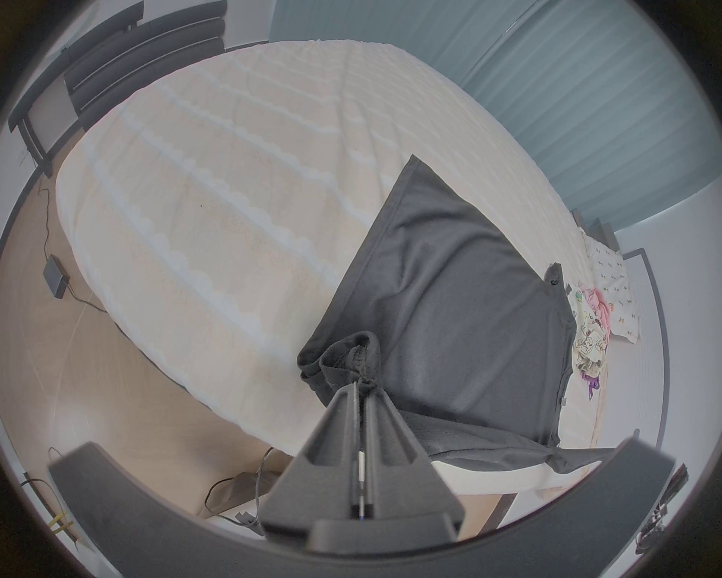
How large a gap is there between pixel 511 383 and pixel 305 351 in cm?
29.3

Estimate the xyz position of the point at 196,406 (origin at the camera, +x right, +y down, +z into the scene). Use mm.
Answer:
(-137, 98, 118)

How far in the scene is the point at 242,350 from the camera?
135 mm

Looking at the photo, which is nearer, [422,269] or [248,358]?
[248,358]

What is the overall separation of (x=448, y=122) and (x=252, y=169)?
0.50 metres

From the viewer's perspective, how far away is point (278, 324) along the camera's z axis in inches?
5.85

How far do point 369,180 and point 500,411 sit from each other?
349 mm

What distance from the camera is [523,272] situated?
0.30m

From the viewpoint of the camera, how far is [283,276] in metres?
0.16

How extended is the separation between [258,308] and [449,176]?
0.34 meters

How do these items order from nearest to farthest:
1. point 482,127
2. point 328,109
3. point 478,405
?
point 478,405 < point 328,109 < point 482,127

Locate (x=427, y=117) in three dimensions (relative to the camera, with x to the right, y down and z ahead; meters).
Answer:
(0.152, -0.385, 0.338)

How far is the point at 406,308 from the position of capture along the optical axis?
184 millimetres

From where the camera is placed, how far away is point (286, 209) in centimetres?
17.2

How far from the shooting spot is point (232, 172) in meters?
0.16

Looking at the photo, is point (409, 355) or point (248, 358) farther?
point (409, 355)

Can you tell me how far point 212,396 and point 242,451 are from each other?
0.06 meters

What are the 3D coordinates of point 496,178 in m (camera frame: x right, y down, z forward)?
(0.331, -0.271, 0.377)

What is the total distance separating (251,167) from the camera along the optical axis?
0.17 meters

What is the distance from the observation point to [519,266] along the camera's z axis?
0.979 ft

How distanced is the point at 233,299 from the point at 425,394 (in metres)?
0.19

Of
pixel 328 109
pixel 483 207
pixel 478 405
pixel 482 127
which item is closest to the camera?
pixel 478 405
